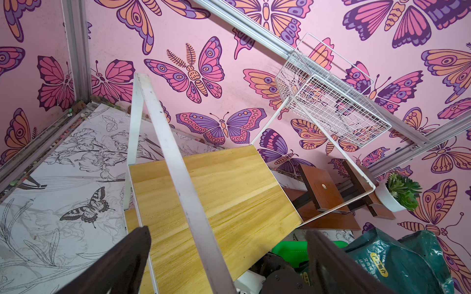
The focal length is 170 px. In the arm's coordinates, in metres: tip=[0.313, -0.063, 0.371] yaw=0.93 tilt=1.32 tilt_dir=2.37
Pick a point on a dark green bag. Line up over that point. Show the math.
Dark green bag: at (406, 262)
Spot straight below the gripper: (167, 285)
Offset right in the image: about 0.313 m
Offset up in the image: about 0.030 m
Image right, in the arm's axes = (cos(yaw), sin(yaw)) = (cos(0.93), sin(0.93)) = (0.598, 0.802)
Image up, in the arm's axes = (-sin(yaw), cos(yaw)) = (-0.802, 0.598)
Move = offset right * image right + offset up * image up = 0.313 * (0.598, 0.802) + 0.030 * (-0.802, 0.598) = (0.163, 0.269) m
New position = tip + move = (0.313, -0.063) + (0.163, 0.269) = (0.476, 0.206) m
Distance to move = sqrt(0.163^2 + 0.269^2) = 0.315 m
Lined up before moving (within 0.02 m)? 0.315 >= 0.02, so no
